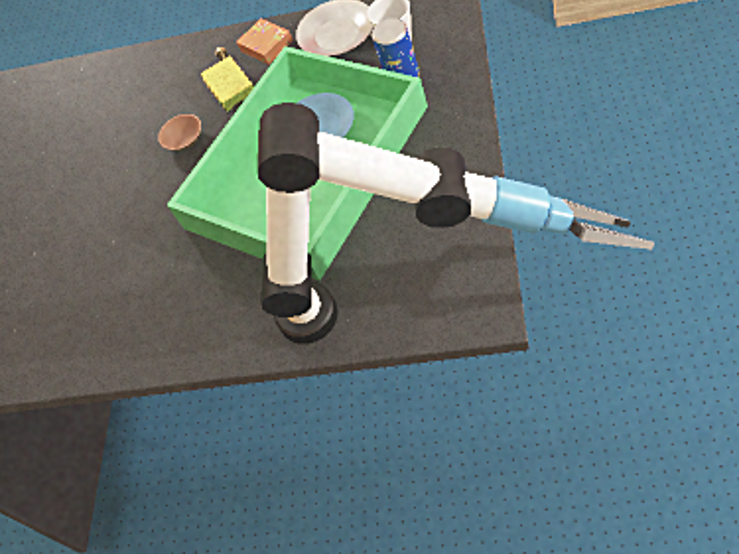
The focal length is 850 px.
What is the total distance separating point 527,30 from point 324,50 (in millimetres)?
1271

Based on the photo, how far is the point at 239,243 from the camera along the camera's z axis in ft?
4.78

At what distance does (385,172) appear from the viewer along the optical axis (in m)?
1.07

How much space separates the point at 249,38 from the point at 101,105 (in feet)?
1.14

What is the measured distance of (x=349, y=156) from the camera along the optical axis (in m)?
1.04

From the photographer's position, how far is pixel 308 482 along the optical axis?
84.17 inches

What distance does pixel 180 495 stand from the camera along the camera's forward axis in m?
2.20

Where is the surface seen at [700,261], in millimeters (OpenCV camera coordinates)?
(849, -42, 2189)

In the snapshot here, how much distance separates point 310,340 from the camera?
1345mm

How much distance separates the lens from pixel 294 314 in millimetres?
1291

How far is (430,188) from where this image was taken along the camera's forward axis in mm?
1112

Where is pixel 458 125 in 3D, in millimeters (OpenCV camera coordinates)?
(160, -274, 1517)

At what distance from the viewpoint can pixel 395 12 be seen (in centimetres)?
164.3

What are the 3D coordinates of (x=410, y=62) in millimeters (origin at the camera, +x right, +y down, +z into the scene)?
(77, -399, 1553)

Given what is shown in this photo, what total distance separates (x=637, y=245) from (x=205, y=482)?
4.627 ft
